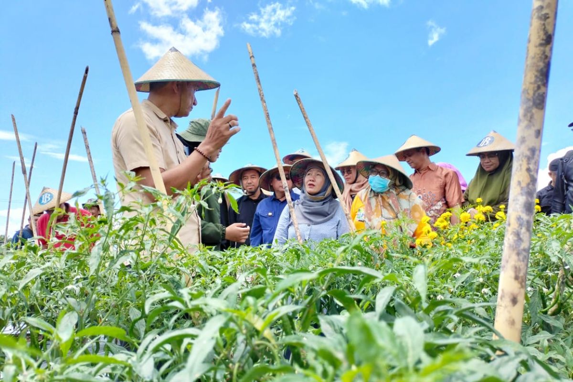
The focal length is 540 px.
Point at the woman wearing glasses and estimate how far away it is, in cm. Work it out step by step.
Position in the image: (313, 206)
Edge pixels: (308, 240), (318, 161)
Size in the image = √((318 − 308)² + (240 − 161)²) = 80 px
Physical size ≈ 57.6 cm
Depth = focal length × physical size / size in the image = 540 × 57.6 / 80 = 388.8 cm
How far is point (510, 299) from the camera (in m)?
1.468
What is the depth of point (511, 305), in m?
1.468
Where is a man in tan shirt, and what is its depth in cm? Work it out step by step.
Position in the image: (163, 137)
Edge pixels: (178, 51), (181, 241)
Size in the image = √((181 − 178)² + (241 − 51)²) = 190 px
Physical size ≈ 91.0 cm
Depth = focal length × physical size / size in the image = 540 × 91.0 / 190 = 258.6 cm
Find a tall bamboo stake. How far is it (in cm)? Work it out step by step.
Position in the image: (274, 146)
Edge pixels: (247, 43), (300, 242)
Size in the image = √((300 − 247)² + (242 − 43)²) = 206 px
Physical size ≈ 119.5 cm
Depth = focal length × physical size / size in the image = 540 × 119.5 / 206 = 313.3 cm
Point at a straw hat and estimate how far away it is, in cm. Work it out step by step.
Position in the image: (175, 72)
Edge pixels: (139, 77), (220, 83)
Size in the image = √((220 − 139)² + (83 − 77)²) = 81 px
Physical size ≈ 39.8 cm
Depth = focal length × physical size / size in the image = 540 × 39.8 / 81 = 265.3 cm
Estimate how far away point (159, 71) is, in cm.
261.8
